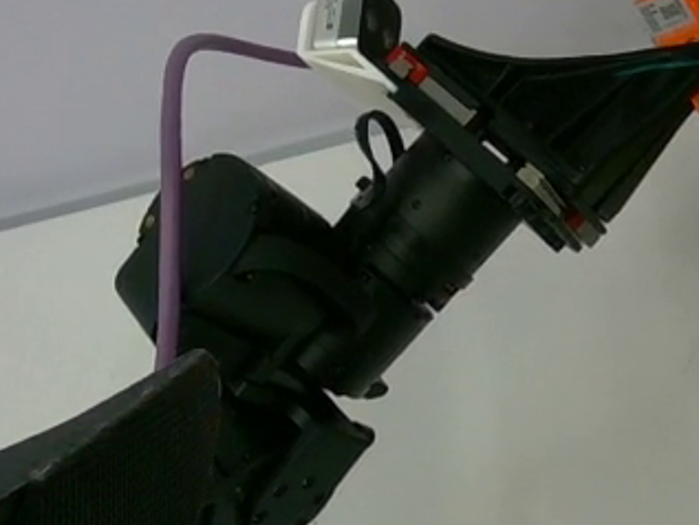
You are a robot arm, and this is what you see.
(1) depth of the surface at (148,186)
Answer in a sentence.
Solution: From where the picture was taken, the surface at (148,186) is about 0.930 m away.
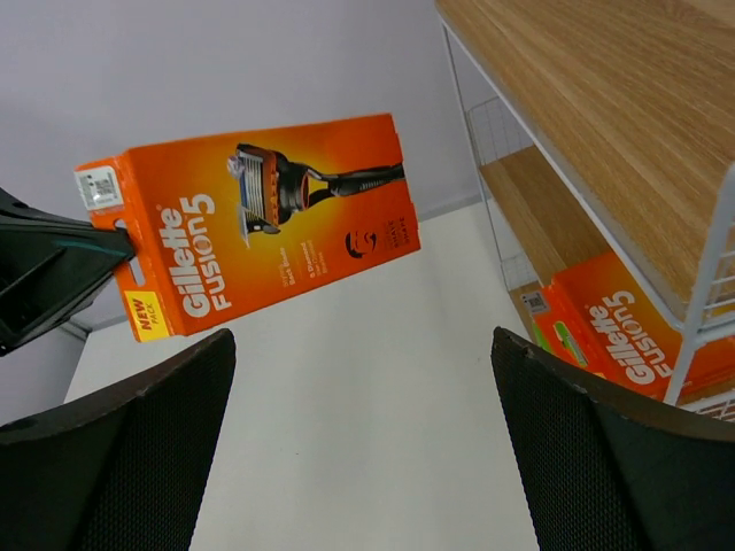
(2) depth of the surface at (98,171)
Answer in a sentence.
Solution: From where the picture was taken, the surface at (98,171) is about 0.221 m away.
